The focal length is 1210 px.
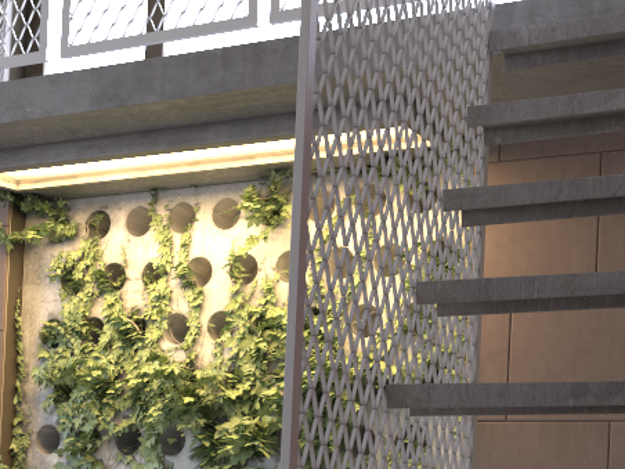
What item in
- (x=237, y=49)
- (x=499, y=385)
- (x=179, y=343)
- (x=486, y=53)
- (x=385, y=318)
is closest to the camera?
(x=499, y=385)

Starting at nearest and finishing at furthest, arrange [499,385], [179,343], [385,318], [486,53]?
[499,385] → [486,53] → [385,318] → [179,343]

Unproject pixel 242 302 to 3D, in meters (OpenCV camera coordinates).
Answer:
(-0.31, 0.29, 5.43)

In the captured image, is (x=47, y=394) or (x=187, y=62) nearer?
(x=187, y=62)

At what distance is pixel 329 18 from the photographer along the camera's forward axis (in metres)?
2.82

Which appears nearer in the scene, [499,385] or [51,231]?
[499,385]

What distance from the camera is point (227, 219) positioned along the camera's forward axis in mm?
5728

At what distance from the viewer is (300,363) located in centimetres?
255

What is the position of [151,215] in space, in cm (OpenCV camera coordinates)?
(-74, -9, 572)

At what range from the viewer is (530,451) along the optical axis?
456cm

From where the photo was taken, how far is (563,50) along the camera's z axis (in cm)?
402

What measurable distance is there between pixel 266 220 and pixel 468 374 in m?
2.02

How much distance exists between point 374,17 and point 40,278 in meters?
1.95

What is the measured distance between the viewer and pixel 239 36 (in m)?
5.78

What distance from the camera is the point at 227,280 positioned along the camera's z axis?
549 centimetres

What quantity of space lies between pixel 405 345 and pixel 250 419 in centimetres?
218

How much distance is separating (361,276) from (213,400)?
2.49 metres

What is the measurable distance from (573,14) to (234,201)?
6.65 feet

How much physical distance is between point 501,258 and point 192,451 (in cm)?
162

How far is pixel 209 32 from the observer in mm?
4592

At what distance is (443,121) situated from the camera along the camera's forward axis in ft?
11.6

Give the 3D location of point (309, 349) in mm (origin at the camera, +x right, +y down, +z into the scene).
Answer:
(-7, 243, 2626)

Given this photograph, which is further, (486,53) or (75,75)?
(75,75)
